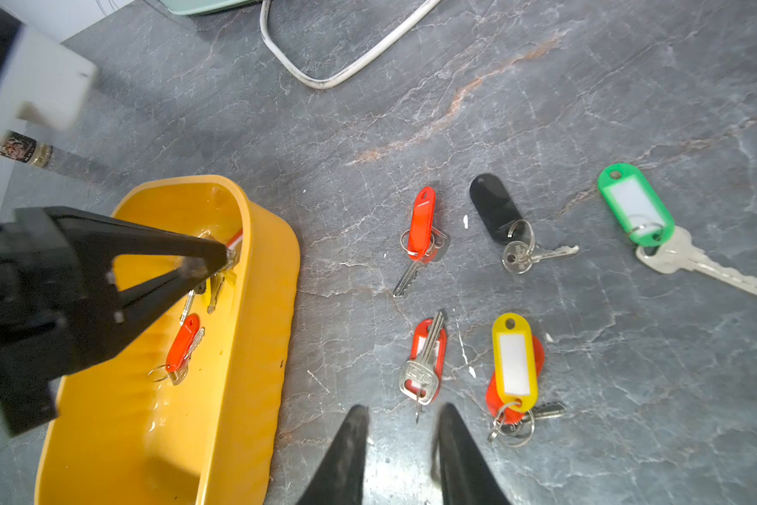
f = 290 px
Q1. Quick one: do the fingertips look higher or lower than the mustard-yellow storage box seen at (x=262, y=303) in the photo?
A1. lower

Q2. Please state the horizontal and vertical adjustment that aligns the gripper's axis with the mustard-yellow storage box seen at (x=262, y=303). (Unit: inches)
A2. left 3.6, down 1.1

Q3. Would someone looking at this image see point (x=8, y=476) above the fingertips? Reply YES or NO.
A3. NO

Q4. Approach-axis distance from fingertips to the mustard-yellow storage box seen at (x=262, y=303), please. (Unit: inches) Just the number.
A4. 3.5

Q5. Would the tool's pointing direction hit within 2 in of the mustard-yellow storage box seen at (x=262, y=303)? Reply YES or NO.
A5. NO

